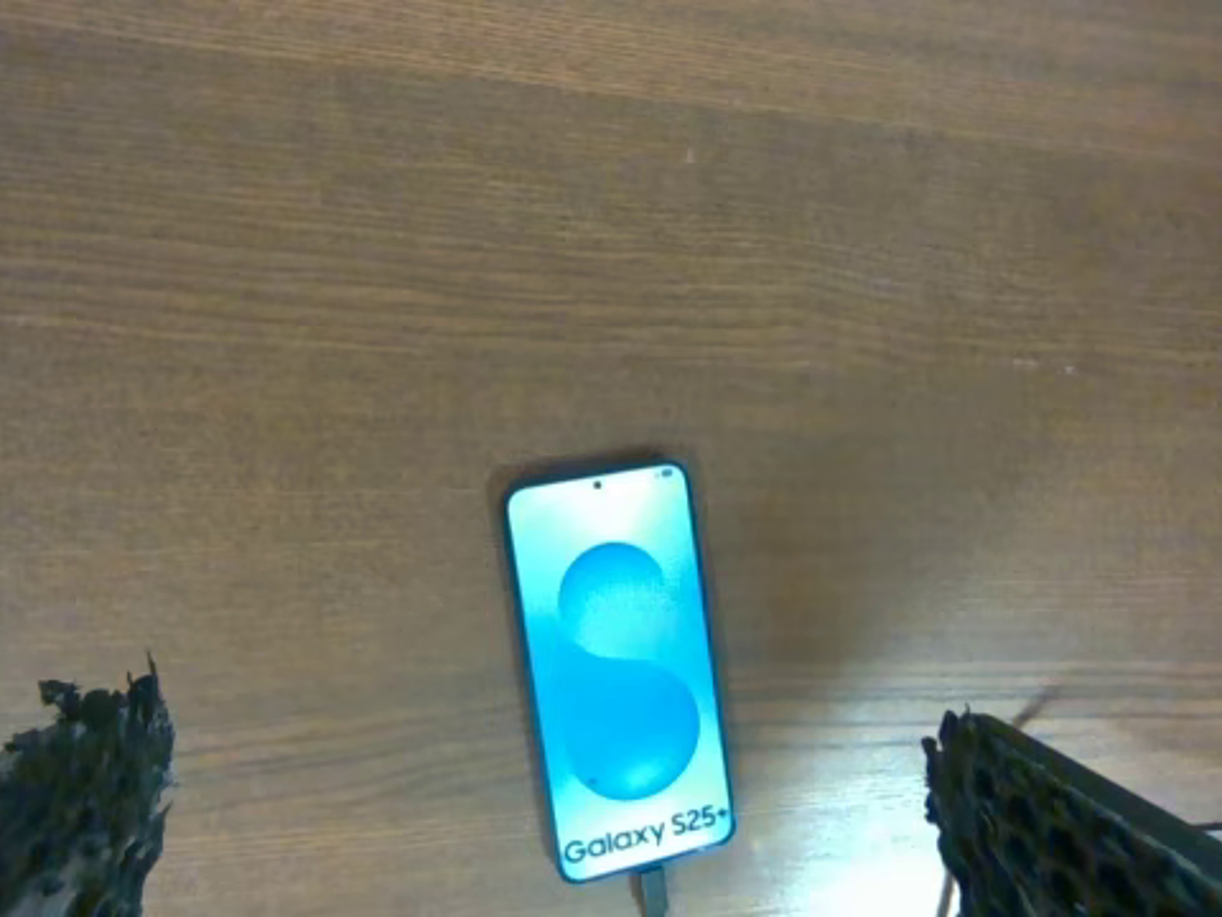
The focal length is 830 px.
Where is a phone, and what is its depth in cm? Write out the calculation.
Location: (602, 526)
Edges: (593, 474), (650, 865)
Span in pixels = √((650 − 593)² + (865 − 474)²) = 395 px
Actual span ≈ 15.8 cm
Distance = focal length × actual span ÷ span in pixels = 830 × 15.8 ÷ 395 = 33.2 cm
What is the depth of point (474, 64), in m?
0.316
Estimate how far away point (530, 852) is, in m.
0.323
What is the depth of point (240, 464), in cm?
29.6
